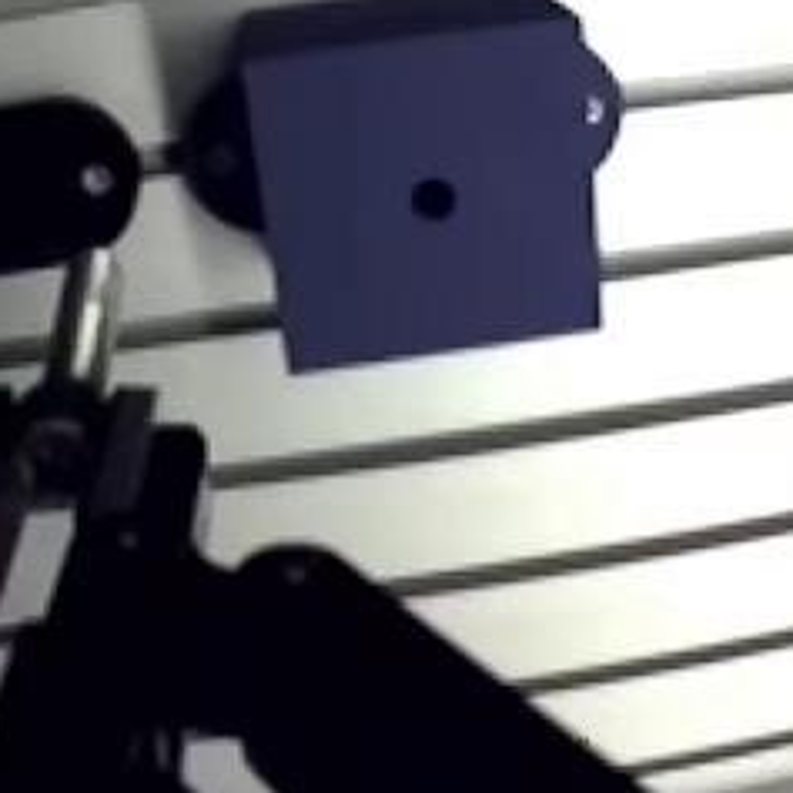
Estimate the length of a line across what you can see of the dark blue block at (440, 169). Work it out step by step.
Real span ≈ 7.6 cm
Edge pixels: (263, 196), (604, 145)
Apparent span = sqrt((604 - 263)^2 + (196 - 145)^2) = 345 px
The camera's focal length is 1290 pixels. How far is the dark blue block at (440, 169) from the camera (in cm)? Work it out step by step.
Distance = focal length * real span / apparent span = 1290 * 7.6 / 345 = 28.4 cm
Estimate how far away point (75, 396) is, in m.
0.177
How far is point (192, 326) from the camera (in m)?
0.372
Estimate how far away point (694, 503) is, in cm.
39.4
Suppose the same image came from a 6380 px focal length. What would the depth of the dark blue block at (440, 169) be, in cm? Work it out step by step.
Distance = focal length * real span / apparent span = 6380 * 7.6 / 345 = 140.5 cm
